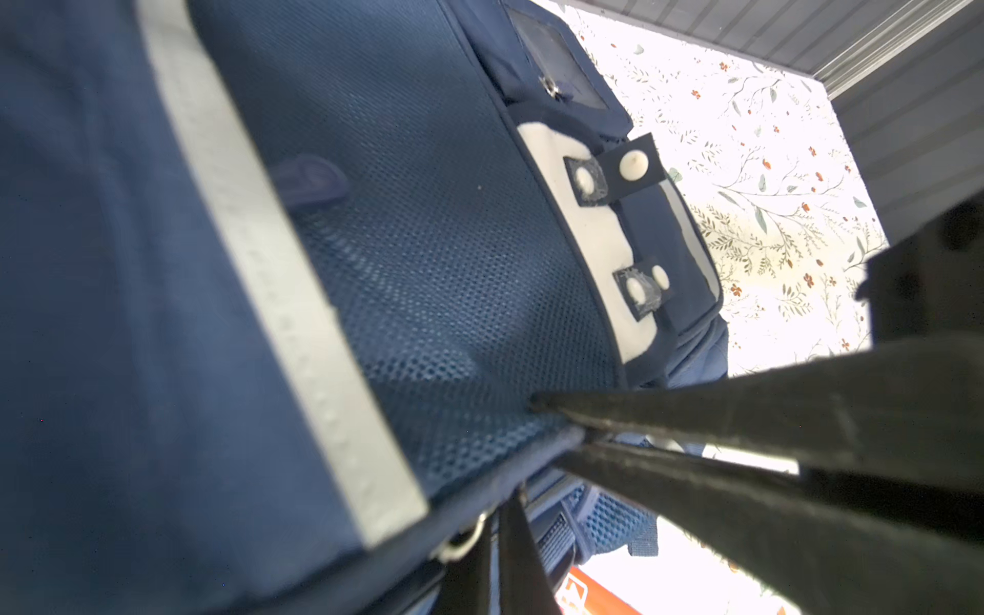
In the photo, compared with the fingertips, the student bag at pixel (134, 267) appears higher.
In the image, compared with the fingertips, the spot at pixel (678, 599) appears lower.
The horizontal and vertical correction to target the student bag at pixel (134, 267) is 5.4 cm left and 6.9 cm up.
